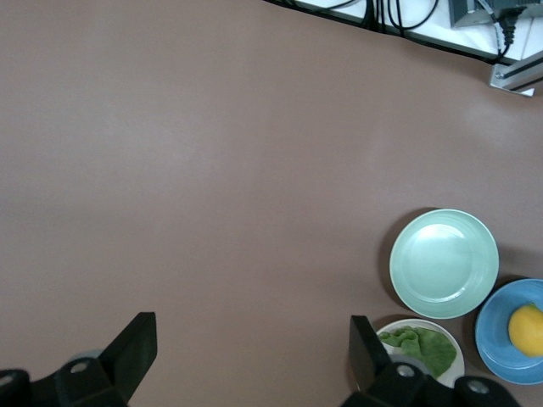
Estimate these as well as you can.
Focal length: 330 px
Between the lettuce at pixel (421,346) and the blue plate at pixel (500,348), what's the distance? No need to be exact. Write numbers in words. -> Sixteen centimetres
What is the depth value of the spot at (516,30)? No need to be exact. Write numbers in words. -> Fifty-eight centimetres
The lettuce at pixel (421,346) is how far from the camera? No need to be exact. Write numbers in words. -> Fifty-nine centimetres
So how far is the spot at (51,151) from the spot at (385,341)? No need to be exact. Write numbers in words. -> Sixty-eight centimetres
